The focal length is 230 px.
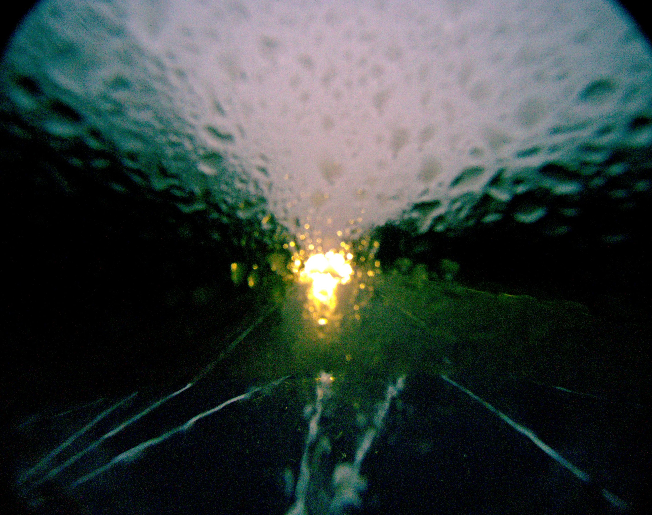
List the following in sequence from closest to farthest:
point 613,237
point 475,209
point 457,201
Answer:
point 613,237 → point 475,209 → point 457,201

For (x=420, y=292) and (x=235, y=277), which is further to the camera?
(x=235, y=277)

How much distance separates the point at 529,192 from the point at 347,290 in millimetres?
13575

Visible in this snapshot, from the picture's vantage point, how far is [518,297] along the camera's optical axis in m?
8.30

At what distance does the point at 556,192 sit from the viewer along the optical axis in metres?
11.0

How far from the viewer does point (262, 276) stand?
2532 centimetres

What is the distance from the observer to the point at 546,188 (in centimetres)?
1245

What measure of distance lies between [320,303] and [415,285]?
7229 millimetres

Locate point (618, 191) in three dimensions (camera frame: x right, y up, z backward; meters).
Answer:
(11.82, 2.79, -9.29)

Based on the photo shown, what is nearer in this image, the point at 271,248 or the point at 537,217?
the point at 537,217

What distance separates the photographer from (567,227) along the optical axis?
10630mm

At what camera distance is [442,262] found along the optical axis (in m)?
20.0

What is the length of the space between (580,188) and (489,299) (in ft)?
27.1

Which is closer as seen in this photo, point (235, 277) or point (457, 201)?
point (235, 277)

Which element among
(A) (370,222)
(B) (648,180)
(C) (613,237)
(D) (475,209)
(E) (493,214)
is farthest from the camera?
(A) (370,222)

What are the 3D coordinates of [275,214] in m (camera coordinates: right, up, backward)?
(-16.83, 14.85, -74.93)

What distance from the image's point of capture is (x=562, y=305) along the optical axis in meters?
7.13

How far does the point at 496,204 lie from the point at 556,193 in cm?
502

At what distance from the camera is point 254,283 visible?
59.0 feet

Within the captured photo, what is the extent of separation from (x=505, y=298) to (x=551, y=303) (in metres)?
1.23

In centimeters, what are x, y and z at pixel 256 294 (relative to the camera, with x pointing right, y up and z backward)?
(-364, -175, -1178)

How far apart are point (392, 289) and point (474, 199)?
513 inches

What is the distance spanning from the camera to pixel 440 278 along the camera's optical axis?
16.5 meters
